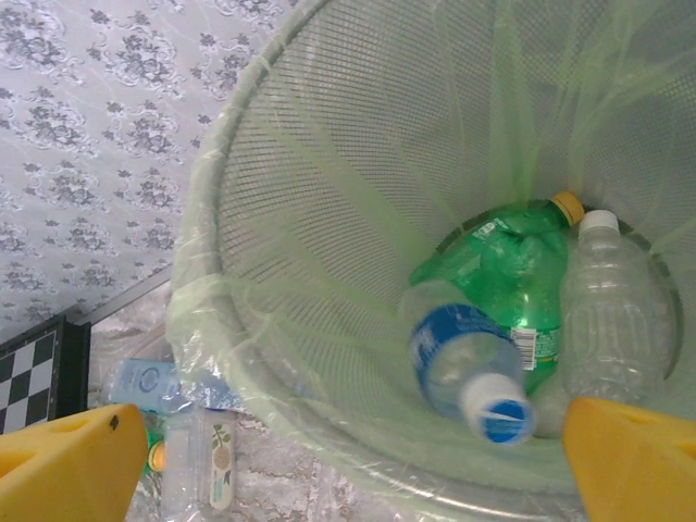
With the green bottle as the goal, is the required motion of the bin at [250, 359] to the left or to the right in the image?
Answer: right
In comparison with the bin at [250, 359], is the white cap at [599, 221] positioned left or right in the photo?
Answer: right
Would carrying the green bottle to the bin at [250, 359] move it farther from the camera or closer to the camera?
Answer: closer
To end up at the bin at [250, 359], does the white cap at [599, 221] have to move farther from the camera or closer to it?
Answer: closer
